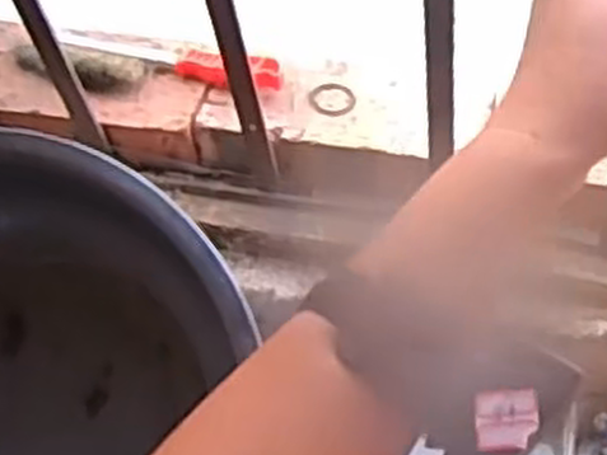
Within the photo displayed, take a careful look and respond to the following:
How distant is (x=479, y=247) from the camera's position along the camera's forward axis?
36.7 centimetres

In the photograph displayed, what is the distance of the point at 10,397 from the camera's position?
0.85m

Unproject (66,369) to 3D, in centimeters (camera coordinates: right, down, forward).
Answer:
(-19.0, 11.7, 84.8)

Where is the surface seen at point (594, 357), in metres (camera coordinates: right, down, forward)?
(0.230, 0.102, 0.765)

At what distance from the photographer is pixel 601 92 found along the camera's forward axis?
366 mm

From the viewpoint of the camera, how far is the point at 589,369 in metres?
0.77

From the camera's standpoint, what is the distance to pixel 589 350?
763 mm

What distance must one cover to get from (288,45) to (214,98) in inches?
3.46

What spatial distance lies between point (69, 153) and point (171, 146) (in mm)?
129

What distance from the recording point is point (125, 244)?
828 mm

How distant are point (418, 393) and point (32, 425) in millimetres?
558

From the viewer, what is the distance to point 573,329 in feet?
2.48

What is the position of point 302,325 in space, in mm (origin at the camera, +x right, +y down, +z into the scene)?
(0, 36, 366)

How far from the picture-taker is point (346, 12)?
2.942 ft

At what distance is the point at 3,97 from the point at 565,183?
24.28 inches

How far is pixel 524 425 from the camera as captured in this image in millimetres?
355
